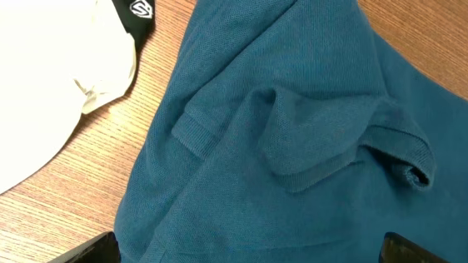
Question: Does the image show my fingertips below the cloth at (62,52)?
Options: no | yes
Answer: yes

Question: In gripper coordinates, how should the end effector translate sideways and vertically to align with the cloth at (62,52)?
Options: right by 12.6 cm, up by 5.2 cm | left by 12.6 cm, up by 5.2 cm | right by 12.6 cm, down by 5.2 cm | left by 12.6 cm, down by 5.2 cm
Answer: left by 12.6 cm, up by 5.2 cm

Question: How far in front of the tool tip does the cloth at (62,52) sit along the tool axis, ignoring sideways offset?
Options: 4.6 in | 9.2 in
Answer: 4.6 in

